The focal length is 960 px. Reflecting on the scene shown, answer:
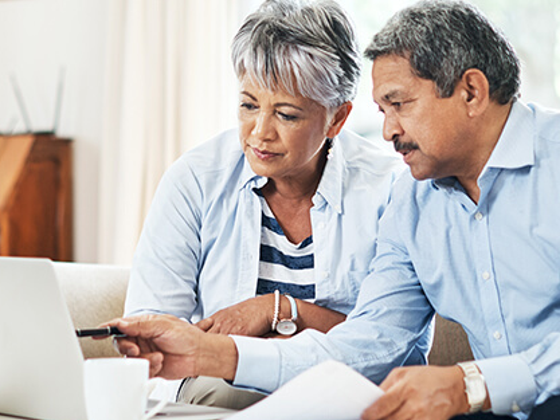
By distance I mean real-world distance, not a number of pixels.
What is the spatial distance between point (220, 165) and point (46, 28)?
2385 mm

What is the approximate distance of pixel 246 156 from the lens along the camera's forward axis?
1.78 m

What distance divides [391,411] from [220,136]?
0.97 meters

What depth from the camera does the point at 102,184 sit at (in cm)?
370

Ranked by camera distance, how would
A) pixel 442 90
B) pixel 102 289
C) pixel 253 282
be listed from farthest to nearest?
pixel 102 289, pixel 253 282, pixel 442 90

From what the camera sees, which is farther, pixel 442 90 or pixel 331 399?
pixel 442 90

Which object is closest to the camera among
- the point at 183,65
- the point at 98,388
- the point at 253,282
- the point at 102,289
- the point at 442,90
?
the point at 98,388

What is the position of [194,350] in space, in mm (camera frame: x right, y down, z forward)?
(-121, 198, 1338)

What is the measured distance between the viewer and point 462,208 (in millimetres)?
1550

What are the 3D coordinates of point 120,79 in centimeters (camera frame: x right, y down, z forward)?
(-61, -50, 366)

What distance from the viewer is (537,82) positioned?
346cm

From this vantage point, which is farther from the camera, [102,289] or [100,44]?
[100,44]

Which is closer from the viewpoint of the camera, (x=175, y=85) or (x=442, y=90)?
(x=442, y=90)

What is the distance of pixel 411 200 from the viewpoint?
1.62 metres

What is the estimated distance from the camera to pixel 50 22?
157 inches

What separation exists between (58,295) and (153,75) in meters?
2.54

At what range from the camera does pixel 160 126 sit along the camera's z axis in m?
3.57

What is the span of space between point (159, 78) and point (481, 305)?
7.41ft

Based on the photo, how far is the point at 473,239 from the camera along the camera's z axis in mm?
1529

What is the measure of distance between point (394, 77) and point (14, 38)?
2.94 meters

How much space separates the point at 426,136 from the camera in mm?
1496

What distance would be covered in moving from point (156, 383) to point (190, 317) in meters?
0.68

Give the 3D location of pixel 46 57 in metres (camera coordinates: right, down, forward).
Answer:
(-0.98, -0.64, 4.00)
